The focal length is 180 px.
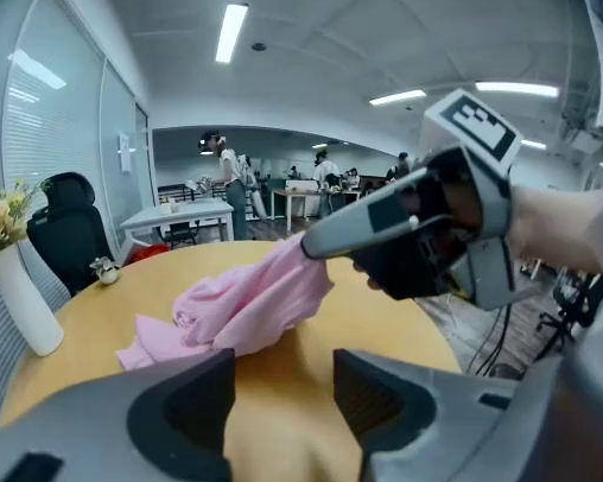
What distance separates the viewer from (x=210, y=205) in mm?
1670

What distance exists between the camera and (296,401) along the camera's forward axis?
0.575ft

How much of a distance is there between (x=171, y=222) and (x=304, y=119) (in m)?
3.751

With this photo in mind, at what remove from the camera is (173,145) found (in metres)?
3.195

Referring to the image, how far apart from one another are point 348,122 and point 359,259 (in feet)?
17.079

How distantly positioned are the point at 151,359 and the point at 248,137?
480.4 centimetres

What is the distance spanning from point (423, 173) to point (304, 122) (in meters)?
4.544

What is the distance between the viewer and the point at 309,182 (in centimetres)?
401.8

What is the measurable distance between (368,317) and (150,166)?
3950mm

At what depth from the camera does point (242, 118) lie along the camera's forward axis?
320.6 centimetres

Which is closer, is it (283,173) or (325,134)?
(325,134)

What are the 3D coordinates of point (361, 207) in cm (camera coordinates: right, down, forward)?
(3.8, -2.2, 11.1)

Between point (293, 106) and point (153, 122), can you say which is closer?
point (153, 122)

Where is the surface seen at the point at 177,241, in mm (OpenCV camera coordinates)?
(-1476, -22, 1865)

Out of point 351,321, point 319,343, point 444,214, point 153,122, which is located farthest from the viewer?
point 153,122

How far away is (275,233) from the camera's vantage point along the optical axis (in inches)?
130.42

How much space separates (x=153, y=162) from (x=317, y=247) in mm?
4070

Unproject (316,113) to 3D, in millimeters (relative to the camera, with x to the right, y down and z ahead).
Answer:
(376, -2977, 3779)

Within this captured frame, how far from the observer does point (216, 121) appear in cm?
301.8

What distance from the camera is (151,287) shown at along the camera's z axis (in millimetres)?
391

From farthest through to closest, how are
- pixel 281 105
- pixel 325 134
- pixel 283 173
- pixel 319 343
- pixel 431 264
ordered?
pixel 283 173 → pixel 325 134 → pixel 281 105 → pixel 319 343 → pixel 431 264

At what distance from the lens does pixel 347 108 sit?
3.987m

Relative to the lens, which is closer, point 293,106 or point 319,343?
point 319,343
